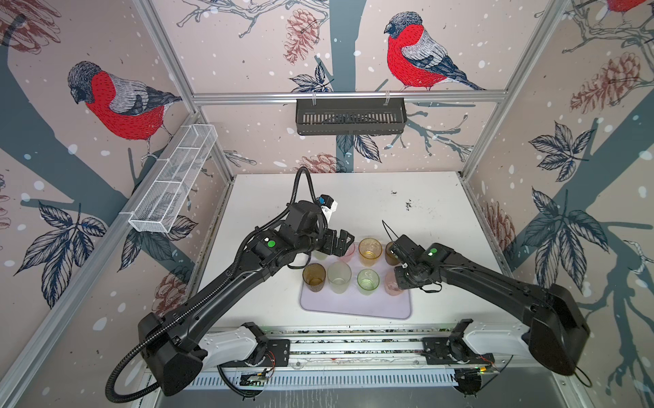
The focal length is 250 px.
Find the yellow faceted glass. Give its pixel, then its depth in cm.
(369, 250), 94.1 cm
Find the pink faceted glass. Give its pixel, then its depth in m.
(352, 250), 0.880 m
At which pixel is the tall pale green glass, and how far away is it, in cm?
(339, 273), 81.6 cm
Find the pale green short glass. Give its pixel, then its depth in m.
(319, 255), 0.939 m
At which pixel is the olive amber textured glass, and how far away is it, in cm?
(314, 275), 85.4 cm
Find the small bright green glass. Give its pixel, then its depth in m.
(368, 279), 0.874 m
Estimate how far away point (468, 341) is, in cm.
62.2
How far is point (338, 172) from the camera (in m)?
1.251
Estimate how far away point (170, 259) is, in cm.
84.7
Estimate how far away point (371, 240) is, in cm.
88.8
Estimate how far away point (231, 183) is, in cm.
124.7
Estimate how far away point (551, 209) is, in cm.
75.7
